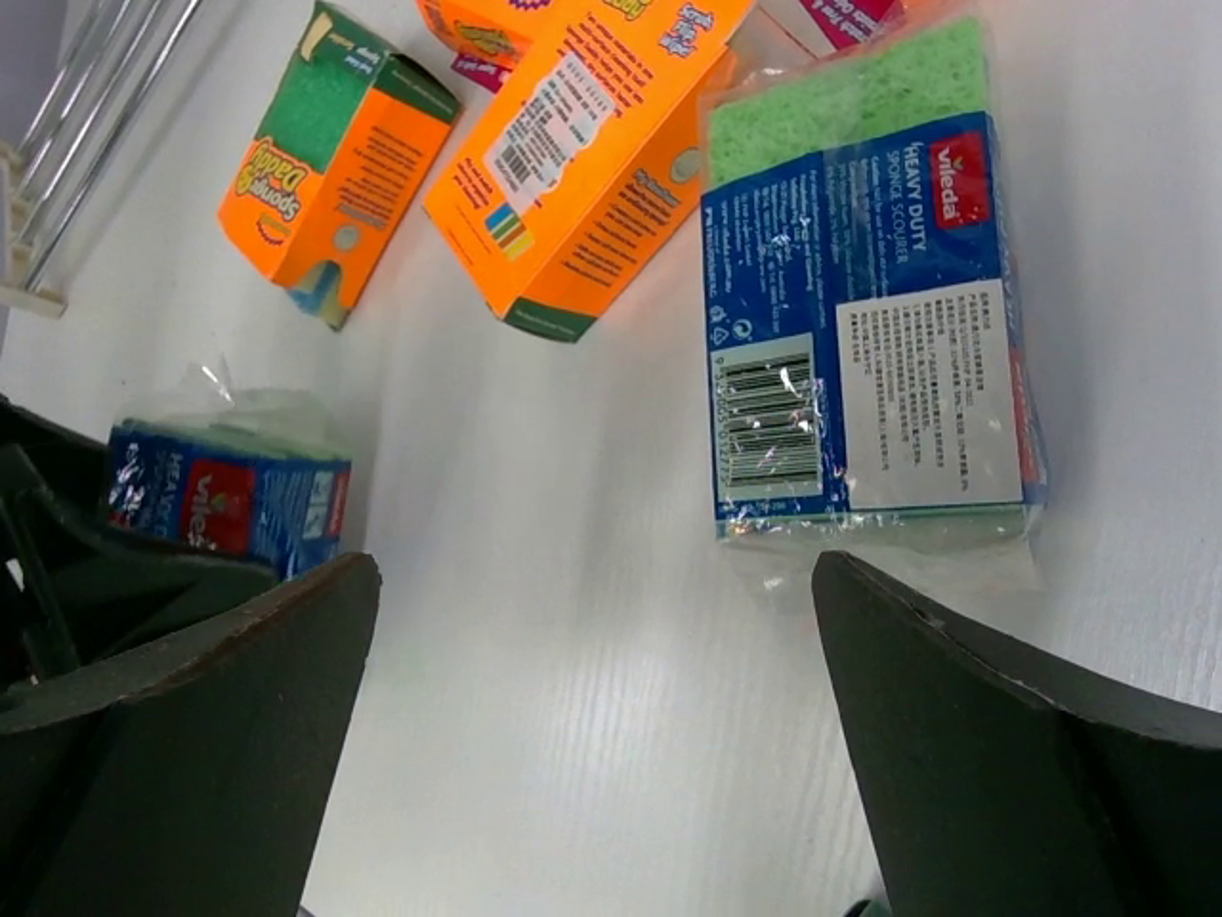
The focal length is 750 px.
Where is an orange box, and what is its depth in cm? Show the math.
Position in the image: (358, 123)
Edges: (269, 277), (394, 48)
Size in the image = √((394 − 269)² + (277 − 48)²) = 261 px
Real size ≈ 11.5 cm
Distance from the camera = focal length × real size / size in the image = 750 × 11.5 / 261 = 33.0 cm
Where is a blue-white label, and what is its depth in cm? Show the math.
Position in the image: (867, 386)
Edges: (837, 150), (882, 510)
Size in the image = √((882 − 837)² + (510 − 150)²) = 363 px
Real size ≈ 8.9 cm
Distance from the camera = focal length × real size / size in the image = 750 × 8.9 / 363 = 18.4 cm
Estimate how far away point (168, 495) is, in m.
0.290
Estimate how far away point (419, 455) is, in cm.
34.5
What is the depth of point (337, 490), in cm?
32.7
